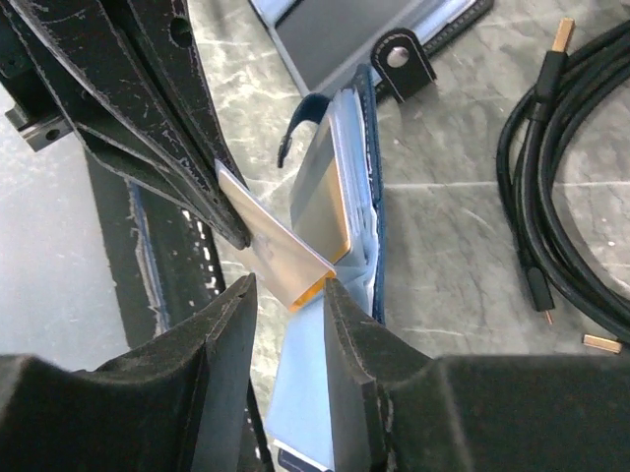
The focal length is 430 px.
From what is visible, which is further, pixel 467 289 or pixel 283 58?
pixel 283 58

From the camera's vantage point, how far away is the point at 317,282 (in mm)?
159

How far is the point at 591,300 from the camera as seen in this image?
0.581ft

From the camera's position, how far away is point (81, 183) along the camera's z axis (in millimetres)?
385

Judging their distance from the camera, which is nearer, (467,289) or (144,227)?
(467,289)

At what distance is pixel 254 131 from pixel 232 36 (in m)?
0.07

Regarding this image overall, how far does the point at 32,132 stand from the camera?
165 mm

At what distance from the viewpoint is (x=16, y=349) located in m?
0.47

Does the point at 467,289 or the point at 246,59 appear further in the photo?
the point at 246,59

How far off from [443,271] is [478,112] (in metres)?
0.08

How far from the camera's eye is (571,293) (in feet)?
0.58

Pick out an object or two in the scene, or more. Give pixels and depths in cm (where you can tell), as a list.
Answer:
- grey-panelled folio (342, 29): 22.9 cm
- coiled black cable (546, 218)

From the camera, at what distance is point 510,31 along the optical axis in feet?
0.66

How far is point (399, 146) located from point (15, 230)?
0.44m

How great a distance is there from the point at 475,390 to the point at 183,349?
0.210ft

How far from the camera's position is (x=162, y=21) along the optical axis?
0.13m

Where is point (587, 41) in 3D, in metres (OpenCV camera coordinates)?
(0.117, -0.084, 0.184)

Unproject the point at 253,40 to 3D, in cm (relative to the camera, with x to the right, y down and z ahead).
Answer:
(-4.1, -12.9, 27.9)
